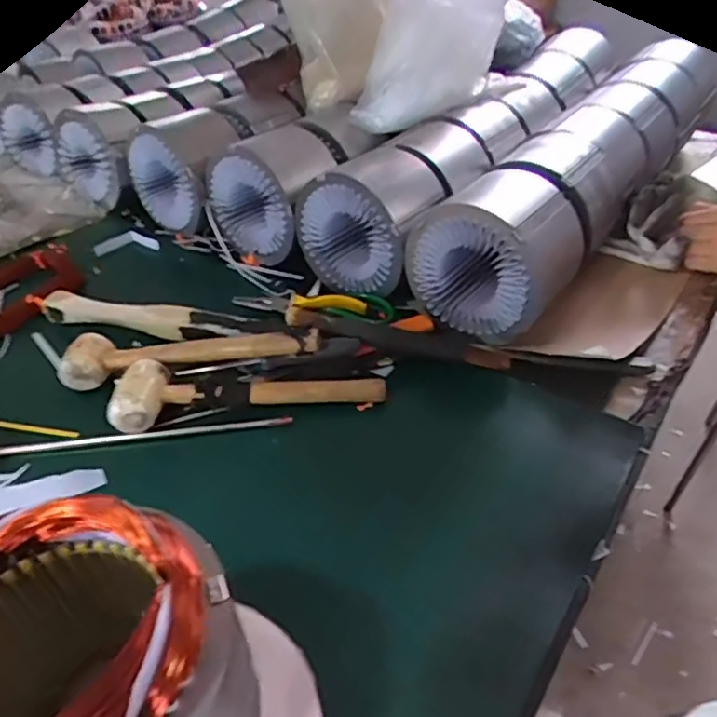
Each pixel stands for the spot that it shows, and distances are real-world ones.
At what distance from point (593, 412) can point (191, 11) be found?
1.470 meters

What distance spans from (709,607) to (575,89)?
1053mm

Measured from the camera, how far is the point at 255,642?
15.63 inches

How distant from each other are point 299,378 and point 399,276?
0.172 meters

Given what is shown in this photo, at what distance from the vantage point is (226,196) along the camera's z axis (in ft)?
2.602

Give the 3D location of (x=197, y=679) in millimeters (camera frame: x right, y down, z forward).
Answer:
(-72, 143, 265)

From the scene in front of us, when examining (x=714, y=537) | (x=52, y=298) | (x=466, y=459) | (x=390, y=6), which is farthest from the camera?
(x=714, y=537)

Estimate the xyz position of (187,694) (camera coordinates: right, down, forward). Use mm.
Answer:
(-75, 147, 260)

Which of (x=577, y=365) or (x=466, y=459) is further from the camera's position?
(x=577, y=365)

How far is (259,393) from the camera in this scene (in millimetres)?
577

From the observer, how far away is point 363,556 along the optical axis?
0.482m

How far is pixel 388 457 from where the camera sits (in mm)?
554

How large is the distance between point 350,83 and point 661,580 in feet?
3.872

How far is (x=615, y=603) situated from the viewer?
48.08 inches

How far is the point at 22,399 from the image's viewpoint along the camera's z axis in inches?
24.38

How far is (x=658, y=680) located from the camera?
110.4cm

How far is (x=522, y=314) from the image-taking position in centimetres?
59.6

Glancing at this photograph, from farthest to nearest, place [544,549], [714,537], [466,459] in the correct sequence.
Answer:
[714,537]
[466,459]
[544,549]

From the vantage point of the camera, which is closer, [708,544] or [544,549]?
[544,549]

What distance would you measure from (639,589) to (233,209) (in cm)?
111.3

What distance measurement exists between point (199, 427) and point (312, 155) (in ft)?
1.393

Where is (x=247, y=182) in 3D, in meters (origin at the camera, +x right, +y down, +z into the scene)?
(-0.139, -0.219, 0.740)

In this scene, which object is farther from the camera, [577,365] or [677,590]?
[677,590]
